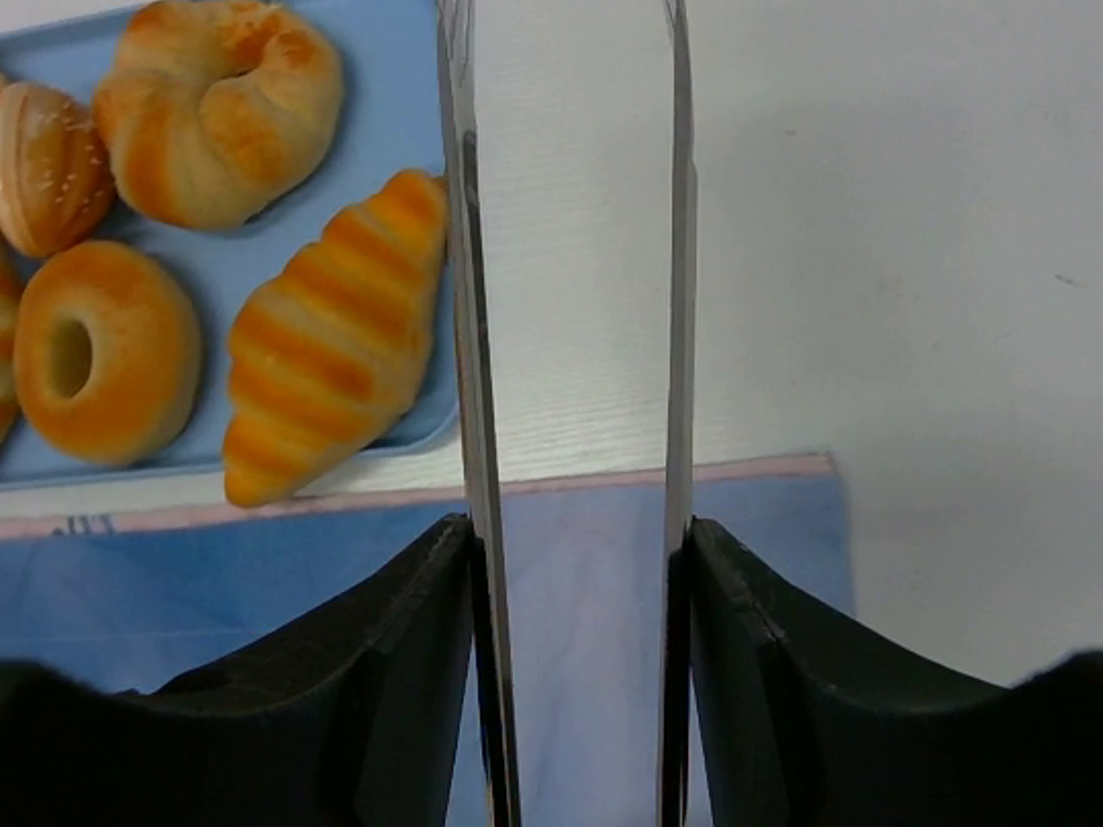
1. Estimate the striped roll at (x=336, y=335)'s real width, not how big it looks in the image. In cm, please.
7.3cm
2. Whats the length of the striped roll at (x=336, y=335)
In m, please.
0.122m
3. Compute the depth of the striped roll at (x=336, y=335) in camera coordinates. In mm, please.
301mm
